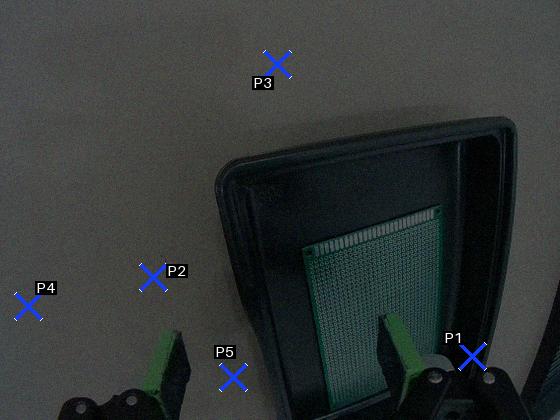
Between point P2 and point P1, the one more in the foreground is point P2.
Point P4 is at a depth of 0.13 metres.
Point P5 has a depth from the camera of 0.17 metres.
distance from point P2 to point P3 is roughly 0.10 metres
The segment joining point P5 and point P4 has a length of 0.11 metres.
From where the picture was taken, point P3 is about 0.13 metres away.
